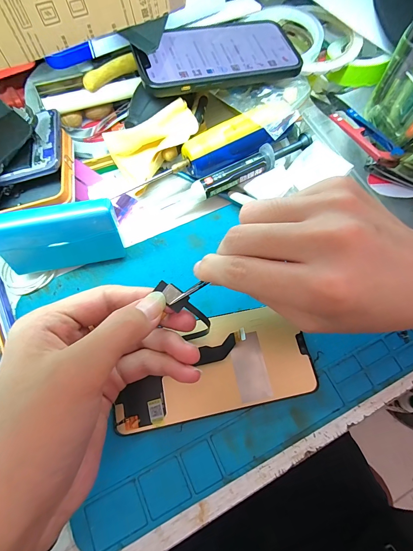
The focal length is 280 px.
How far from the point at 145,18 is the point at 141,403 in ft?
0.756

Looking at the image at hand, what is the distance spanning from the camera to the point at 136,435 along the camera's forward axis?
0.204 metres

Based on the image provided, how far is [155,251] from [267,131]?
0.479 ft

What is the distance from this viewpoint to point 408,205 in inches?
9.86

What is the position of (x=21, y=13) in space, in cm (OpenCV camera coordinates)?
(-7.8, -11.0, 11.9)

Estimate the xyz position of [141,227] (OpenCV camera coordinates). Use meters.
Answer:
(-0.060, -0.045, 0.262)

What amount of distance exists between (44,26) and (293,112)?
0.686 ft

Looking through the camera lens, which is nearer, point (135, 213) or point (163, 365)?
point (163, 365)

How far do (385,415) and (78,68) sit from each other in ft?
3.968

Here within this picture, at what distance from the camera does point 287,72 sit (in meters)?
0.259

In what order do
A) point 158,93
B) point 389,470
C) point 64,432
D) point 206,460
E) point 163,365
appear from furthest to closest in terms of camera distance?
point 389,470 → point 158,93 → point 206,460 → point 163,365 → point 64,432

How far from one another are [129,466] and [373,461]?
3.388ft

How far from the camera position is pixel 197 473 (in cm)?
19.7

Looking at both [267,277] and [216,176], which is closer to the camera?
[267,277]

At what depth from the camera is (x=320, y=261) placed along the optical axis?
13.2 cm

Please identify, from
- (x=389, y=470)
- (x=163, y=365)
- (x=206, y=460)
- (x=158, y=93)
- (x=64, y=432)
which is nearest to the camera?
(x=64, y=432)

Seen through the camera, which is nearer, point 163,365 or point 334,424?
point 163,365

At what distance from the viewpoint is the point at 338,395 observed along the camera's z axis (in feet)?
0.708

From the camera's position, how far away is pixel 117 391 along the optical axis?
192mm

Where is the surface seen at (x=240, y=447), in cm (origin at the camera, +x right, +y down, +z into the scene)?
(2.4, 12.3, 20.3)

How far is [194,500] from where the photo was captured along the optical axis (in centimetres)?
19.1

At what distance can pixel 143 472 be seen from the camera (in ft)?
0.647
